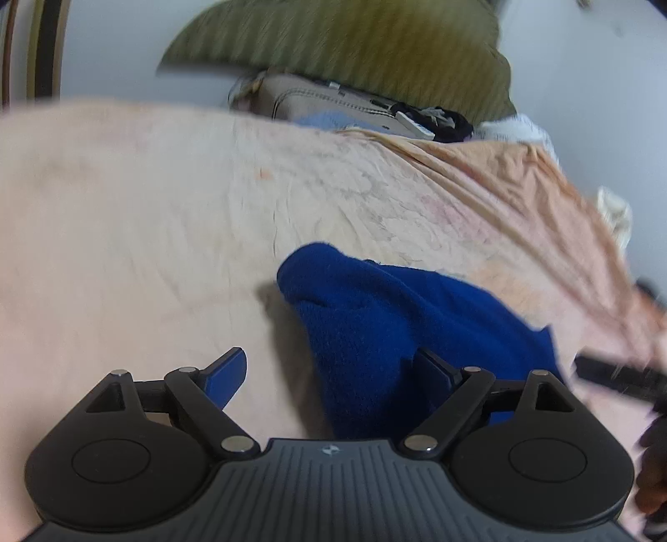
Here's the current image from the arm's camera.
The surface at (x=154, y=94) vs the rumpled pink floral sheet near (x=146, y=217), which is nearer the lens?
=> the rumpled pink floral sheet near (x=146, y=217)
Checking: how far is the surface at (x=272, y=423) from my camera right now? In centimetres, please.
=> 15.5 cm
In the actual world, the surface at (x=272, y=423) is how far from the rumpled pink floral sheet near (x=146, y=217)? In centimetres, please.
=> 19.3 cm
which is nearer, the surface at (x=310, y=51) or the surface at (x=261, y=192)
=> the surface at (x=261, y=192)
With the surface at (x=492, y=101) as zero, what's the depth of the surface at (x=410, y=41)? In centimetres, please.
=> -39.8 cm
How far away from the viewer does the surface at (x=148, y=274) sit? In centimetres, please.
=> 19.1 cm
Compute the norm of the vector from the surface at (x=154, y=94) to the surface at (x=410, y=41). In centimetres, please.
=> 113.7 cm
